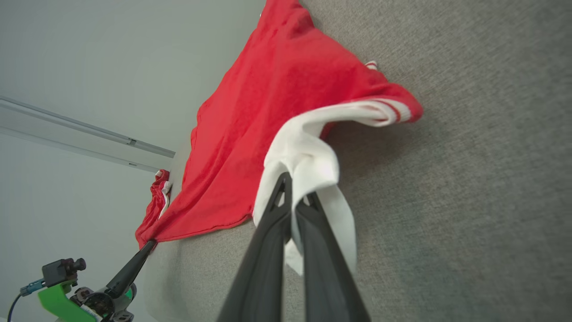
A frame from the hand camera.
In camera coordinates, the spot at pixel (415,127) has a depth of 123 mm.
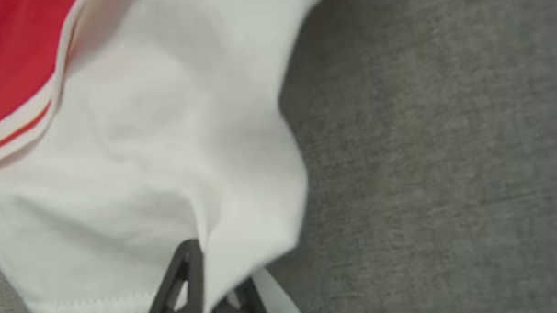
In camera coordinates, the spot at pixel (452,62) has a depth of 104 mm.
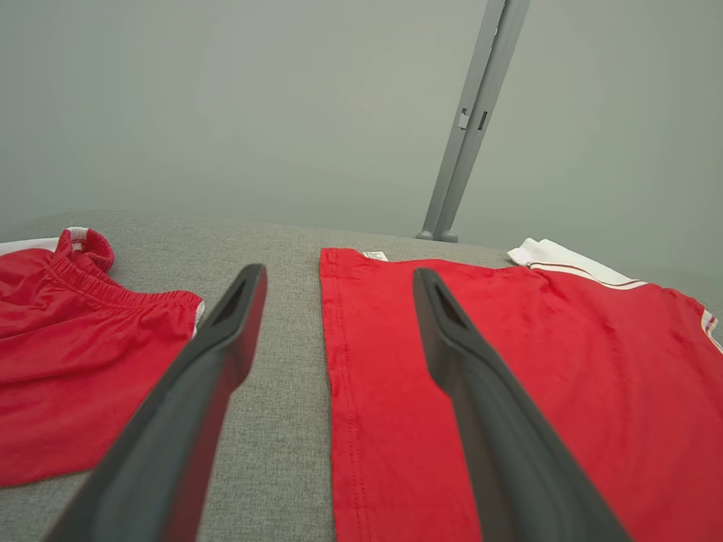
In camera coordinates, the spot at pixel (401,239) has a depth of 460 mm.
